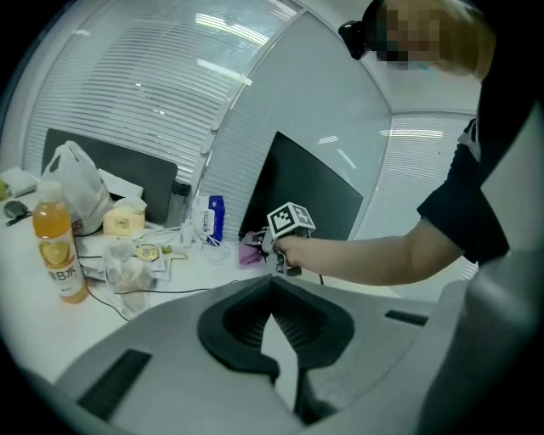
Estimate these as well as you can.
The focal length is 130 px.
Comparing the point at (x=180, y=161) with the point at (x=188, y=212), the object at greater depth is the point at (x=188, y=212).
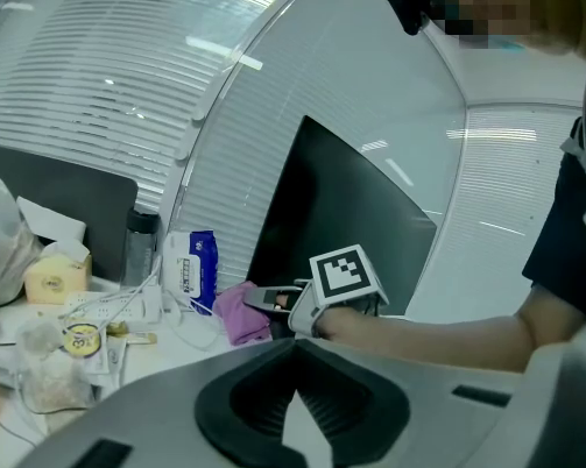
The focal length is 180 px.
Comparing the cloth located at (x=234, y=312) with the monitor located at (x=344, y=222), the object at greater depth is the monitor.
